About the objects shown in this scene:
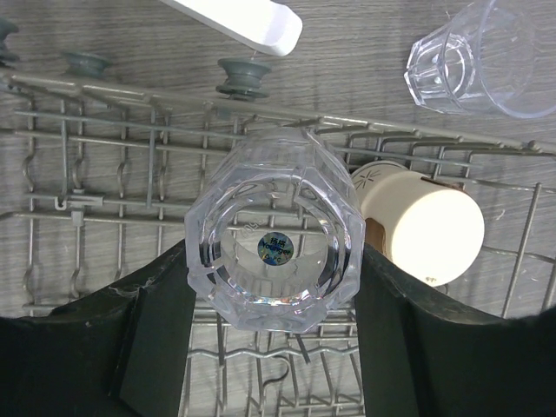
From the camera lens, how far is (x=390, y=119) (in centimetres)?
28.4

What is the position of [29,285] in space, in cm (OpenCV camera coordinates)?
(-18.8, 5.7, 25.4)

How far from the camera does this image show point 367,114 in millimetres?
279

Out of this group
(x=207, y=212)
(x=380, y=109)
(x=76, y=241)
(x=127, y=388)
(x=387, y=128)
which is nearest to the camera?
(x=127, y=388)

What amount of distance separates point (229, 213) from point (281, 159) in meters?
0.026

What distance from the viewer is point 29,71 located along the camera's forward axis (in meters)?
0.226

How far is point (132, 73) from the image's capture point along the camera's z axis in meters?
0.238

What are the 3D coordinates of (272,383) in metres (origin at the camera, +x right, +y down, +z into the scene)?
(-0.005, 0.161, 0.312)

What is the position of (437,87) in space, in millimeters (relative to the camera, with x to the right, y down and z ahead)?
(117, -90, 248)

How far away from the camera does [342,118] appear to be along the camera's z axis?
7.13 inches

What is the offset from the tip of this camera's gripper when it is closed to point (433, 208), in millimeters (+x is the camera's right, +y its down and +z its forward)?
(95, -18, 52)

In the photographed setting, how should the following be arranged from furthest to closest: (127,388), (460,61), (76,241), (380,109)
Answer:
(380,109), (76,241), (460,61), (127,388)

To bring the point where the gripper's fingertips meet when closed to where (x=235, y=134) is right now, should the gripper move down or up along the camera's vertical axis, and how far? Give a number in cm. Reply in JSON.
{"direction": "up", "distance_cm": 7.3}

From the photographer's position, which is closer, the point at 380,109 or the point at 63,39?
the point at 63,39

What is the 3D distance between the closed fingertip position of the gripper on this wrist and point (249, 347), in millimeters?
188

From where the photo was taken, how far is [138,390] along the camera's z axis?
0.267 ft

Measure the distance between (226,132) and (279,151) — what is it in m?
0.140

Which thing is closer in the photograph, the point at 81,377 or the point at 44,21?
the point at 81,377

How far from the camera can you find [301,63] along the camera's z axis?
0.852ft

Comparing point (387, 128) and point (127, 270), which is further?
point (127, 270)

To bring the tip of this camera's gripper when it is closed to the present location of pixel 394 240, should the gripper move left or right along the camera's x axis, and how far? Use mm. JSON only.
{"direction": "right", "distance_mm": 72}

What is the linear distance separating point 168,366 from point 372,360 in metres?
0.064

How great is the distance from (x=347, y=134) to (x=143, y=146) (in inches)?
6.25

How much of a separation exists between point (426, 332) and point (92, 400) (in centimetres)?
6.8

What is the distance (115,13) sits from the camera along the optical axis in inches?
8.99

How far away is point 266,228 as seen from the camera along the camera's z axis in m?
0.123

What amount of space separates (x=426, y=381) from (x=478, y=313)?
19 mm
